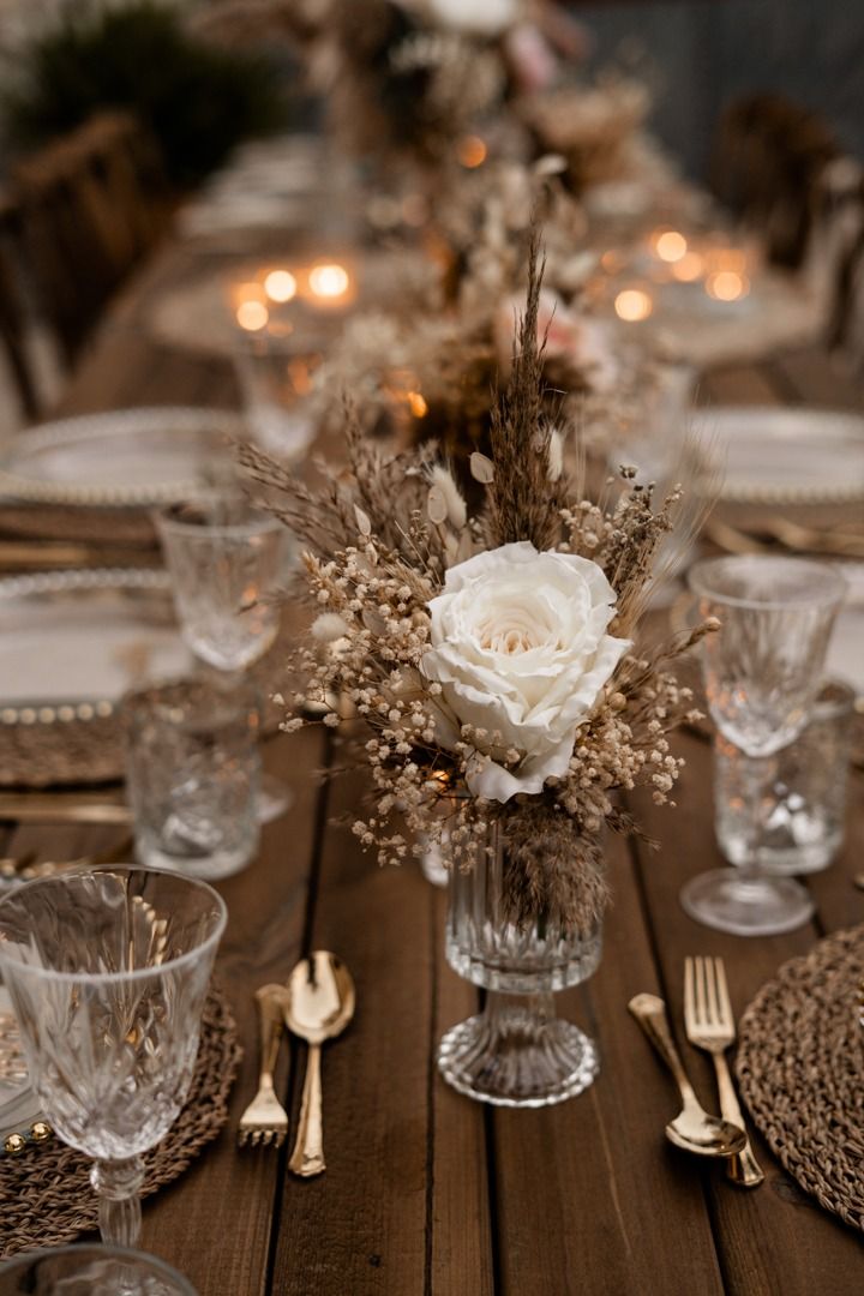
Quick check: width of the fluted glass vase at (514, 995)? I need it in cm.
Approximately 7.2 cm
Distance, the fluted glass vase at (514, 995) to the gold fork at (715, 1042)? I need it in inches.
Approximately 3.8 in
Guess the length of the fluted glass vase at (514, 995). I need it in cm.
Approximately 11.9 cm
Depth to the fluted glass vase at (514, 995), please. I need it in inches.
Approximately 40.3 in
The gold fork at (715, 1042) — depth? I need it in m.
Approximately 1.047 m
